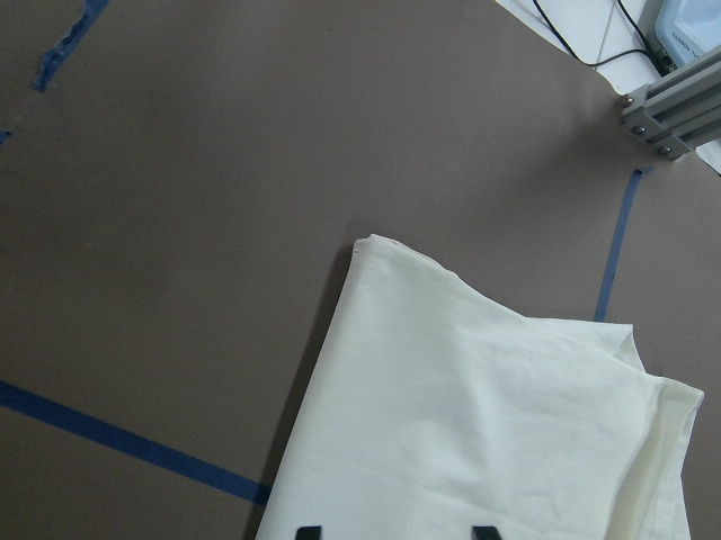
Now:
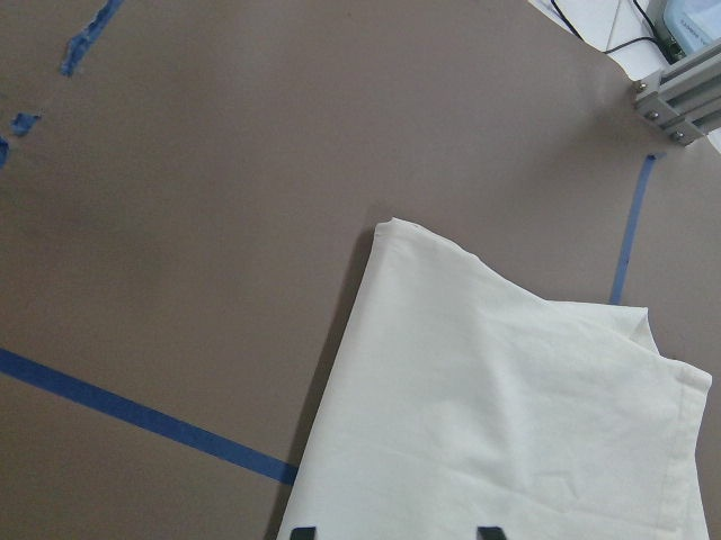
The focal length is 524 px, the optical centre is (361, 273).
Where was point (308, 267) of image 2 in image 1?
[284, 284]
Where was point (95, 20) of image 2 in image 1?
[69, 35]
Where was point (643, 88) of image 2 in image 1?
[630, 102]
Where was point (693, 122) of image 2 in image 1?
[680, 136]
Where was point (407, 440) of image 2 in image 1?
[383, 460]
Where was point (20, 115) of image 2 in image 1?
out of view
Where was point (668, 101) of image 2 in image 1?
[655, 116]
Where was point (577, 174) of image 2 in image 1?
[562, 190]
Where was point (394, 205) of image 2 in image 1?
[374, 220]
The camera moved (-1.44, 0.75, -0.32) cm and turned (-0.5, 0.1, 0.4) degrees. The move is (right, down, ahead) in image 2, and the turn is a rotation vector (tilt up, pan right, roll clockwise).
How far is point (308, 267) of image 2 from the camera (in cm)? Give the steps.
In image 1: (284, 284)
Lens distortion: small
With the camera's turn undone = (284, 284) rotated by (0.5, -0.1, -0.4) degrees = (283, 280)
Disparity in x = 283 − 308 = -25 px
Pixels from centre = 283 − 361 = -78 px
Depth = (focal length × move right − pixels from centre × move ahead) ÷ disparity = (524 × (-1.44) − (-78) × (-0.32)) ÷ (-25) = (-754.56 − 24.96) ÷ (-25) = -779.52 ÷ (-25) = 31.2 cm
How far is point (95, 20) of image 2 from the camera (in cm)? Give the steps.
In image 1: (69, 35)
Lens distortion: small
With the camera's turn undone = (69, 35) rotated by (0.5, -0.1, -0.4) degrees = (65, 31)
Disparity in x = 65 − 95 = -30 px
Pixels from centre = 65 − 361 = -296 px
Depth = (focal length × move right − pixels from centre × move ahead) ÷ disparity = (524 × (-1.44) − (-296) × (-0.32)) ÷ (-30) = (-754.56 − 94.72) ÷ (-30) = -849.28 ÷ (-30) = 28.3 cm
